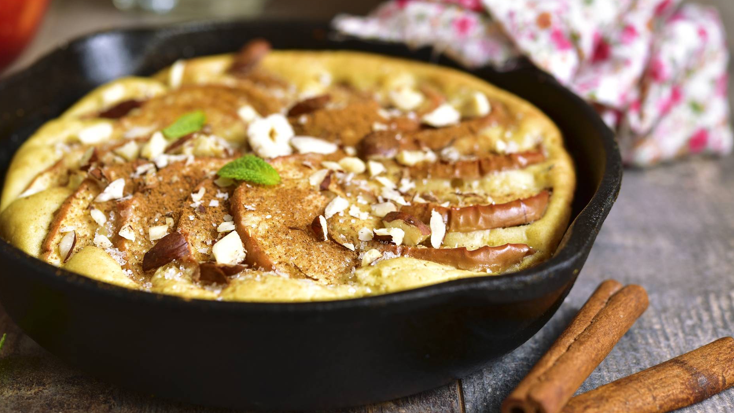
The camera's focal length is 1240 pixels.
Query: How long is the mint sprig at pixel (250, 171), as best you can tell? Report lengths in cm. Answer in JSON.
Result: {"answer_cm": 1.8}
Query: I'm wondering whether the mint sprig at pixel (250, 171) is less wide than 2cm. Answer in JSON.
Result: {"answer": true}
Query: the cast iron skillet or the baked pancake nearer to camera
Answer in JSON.
Result: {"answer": "cast iron skillet"}
